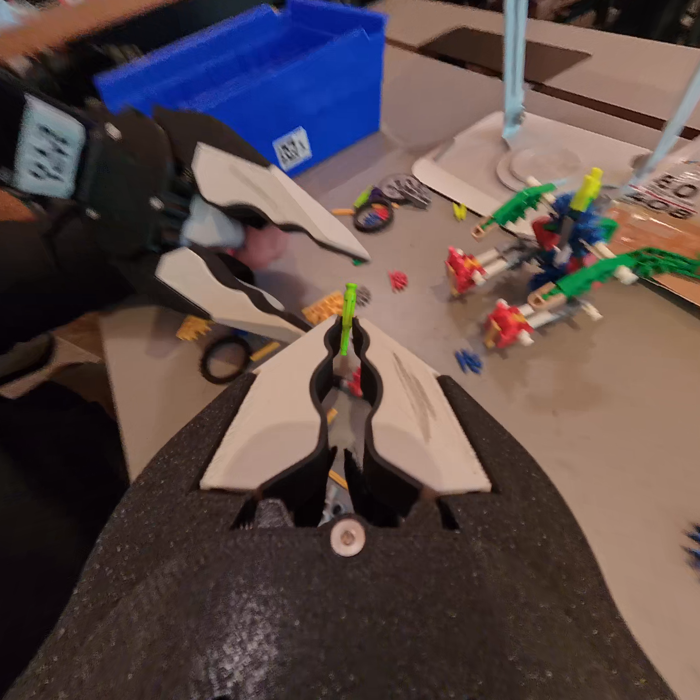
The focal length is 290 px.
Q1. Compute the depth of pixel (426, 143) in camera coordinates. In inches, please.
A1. 14.1 inches.

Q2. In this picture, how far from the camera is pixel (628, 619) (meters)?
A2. 0.141 meters.

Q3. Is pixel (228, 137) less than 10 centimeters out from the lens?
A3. No.

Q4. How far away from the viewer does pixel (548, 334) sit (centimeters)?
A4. 21.6 centimeters.

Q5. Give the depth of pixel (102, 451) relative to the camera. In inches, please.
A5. 10.2 inches.

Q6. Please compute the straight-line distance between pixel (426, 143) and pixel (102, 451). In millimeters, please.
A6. 474 millimeters.

